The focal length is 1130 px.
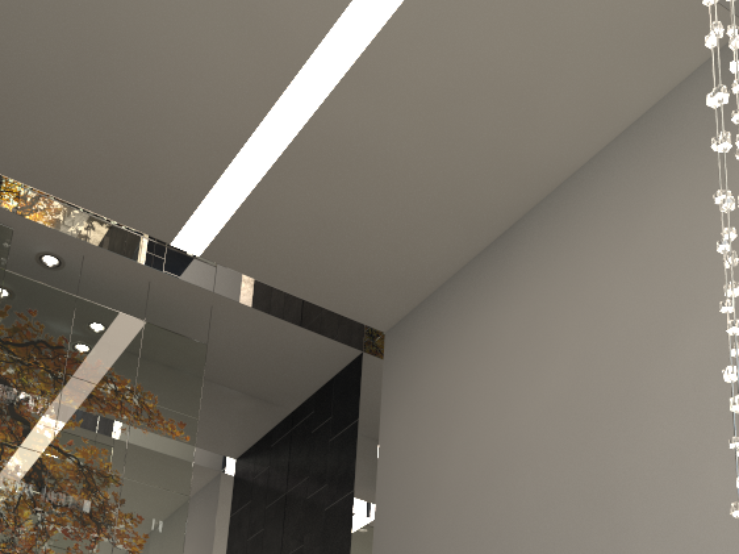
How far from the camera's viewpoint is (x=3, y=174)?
715 centimetres

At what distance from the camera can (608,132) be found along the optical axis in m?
6.58

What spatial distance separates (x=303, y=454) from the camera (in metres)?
8.72

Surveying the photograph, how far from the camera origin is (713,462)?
493 centimetres

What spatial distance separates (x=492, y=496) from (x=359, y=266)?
6.50 ft

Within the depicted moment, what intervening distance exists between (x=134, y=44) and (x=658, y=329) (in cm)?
298

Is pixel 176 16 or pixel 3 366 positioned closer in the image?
pixel 176 16

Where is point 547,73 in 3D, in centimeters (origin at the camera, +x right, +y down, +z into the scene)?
(91, -98, 629)

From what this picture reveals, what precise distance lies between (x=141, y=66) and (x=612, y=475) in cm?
320

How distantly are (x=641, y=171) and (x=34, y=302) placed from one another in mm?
3709

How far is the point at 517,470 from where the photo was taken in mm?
6184

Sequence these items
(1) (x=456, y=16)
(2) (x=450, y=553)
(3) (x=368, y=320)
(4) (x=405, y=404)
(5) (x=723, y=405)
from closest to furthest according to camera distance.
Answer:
(5) (x=723, y=405) < (1) (x=456, y=16) < (2) (x=450, y=553) < (4) (x=405, y=404) < (3) (x=368, y=320)

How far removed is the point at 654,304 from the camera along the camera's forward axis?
5.73m

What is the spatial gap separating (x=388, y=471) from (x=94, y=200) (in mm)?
2440

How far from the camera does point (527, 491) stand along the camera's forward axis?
602 centimetres

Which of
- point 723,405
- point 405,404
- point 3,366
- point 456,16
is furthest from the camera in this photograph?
point 405,404

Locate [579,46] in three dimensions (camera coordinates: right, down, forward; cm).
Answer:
(104, -108, 614)

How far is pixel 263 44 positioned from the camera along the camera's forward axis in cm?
626

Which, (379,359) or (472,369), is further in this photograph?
(379,359)

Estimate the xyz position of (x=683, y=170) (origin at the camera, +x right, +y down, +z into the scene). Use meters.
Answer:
(1.55, -0.50, 5.97)

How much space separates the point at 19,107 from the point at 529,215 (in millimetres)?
2913

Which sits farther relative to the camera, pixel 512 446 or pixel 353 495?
pixel 353 495

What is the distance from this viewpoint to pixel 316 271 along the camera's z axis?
25.3 feet
